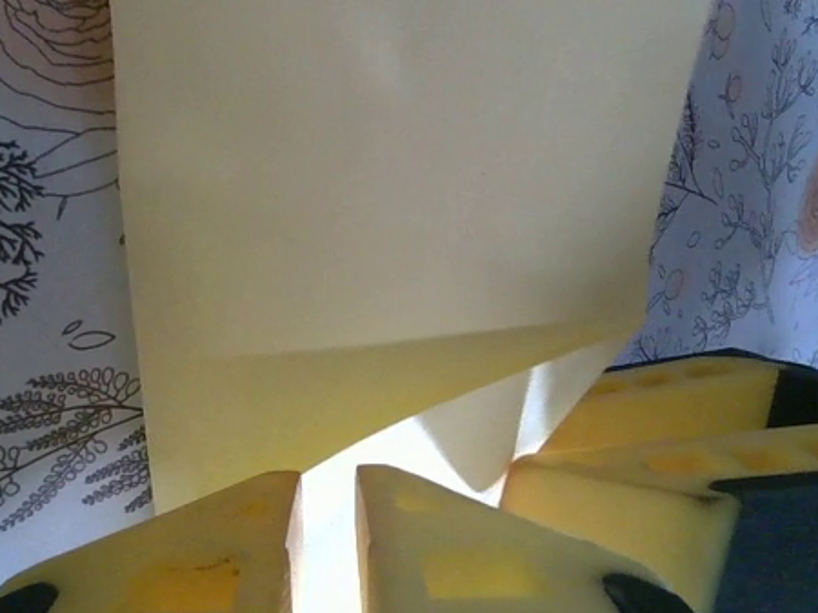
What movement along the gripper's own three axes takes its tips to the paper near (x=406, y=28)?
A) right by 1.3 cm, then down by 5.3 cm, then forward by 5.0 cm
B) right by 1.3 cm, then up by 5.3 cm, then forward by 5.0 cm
B) right by 1.3 cm, then up by 5.3 cm, then forward by 5.0 cm
